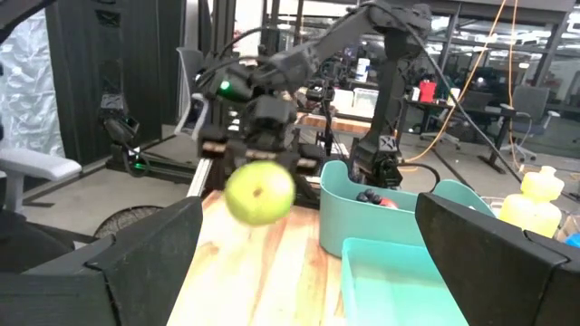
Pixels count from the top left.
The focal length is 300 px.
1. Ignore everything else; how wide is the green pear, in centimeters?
8.3
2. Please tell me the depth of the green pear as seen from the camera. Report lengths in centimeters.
33.4
